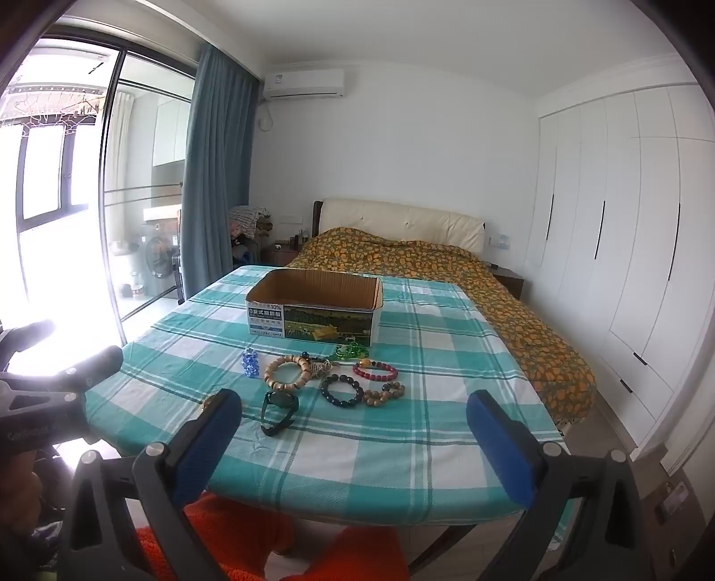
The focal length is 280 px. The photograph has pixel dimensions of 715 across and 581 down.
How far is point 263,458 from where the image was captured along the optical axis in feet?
0.98

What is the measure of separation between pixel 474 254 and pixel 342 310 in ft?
7.85

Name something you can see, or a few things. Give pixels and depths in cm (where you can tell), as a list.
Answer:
- watch (278, 411): 38.1 cm
- orange rug (358, 554)

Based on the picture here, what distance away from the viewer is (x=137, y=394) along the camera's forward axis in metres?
0.35

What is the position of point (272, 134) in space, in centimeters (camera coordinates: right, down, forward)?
(-84.8, -184.6, 239.6)

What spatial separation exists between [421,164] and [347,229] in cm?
101.4

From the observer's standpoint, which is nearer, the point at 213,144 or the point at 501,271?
the point at 213,144

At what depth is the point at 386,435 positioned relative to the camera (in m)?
0.36

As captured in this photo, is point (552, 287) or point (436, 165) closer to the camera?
point (552, 287)

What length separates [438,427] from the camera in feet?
1.21

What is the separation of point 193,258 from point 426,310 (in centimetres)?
182.0

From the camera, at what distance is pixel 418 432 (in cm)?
35.9

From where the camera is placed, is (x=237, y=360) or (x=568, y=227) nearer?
(x=237, y=360)

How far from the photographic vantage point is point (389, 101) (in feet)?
7.10

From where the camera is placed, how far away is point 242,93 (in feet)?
6.24

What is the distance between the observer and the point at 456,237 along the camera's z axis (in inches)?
98.22

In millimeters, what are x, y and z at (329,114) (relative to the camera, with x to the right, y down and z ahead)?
(-233, -1973, 2274)

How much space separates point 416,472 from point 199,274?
2087mm
